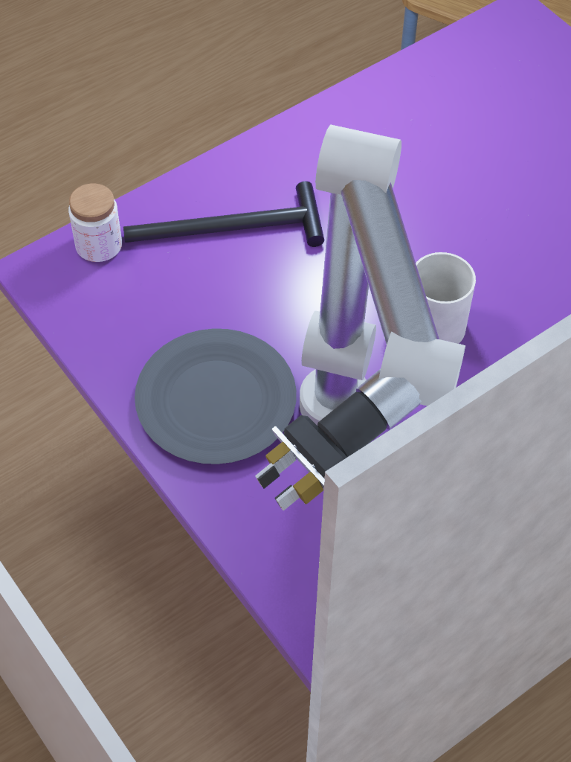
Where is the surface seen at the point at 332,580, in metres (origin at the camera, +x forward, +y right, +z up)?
(1.334, 0.047, -0.198)

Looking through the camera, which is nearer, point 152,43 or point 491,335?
point 491,335

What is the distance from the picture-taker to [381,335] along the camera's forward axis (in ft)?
6.371

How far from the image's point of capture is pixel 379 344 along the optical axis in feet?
6.342

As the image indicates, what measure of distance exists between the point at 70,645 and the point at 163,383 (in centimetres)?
73.1

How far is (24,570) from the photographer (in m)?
2.481

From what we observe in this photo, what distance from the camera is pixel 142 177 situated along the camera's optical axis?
3.022 metres

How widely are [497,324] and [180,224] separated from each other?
0.495 metres

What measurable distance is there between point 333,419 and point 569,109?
986 mm

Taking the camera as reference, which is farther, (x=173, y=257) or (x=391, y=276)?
(x=173, y=257)

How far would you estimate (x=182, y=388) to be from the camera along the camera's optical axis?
1.883 metres

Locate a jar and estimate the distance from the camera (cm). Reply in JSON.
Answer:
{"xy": [94, 222], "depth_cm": 193.8}

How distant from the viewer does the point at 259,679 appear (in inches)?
93.24

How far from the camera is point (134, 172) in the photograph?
9.944ft

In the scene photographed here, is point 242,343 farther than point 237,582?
Yes

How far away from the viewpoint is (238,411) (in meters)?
1.862

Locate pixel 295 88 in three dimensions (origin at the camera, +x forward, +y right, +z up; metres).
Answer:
(3.182, 0.024, 0.692)

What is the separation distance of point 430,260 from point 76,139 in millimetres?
1433
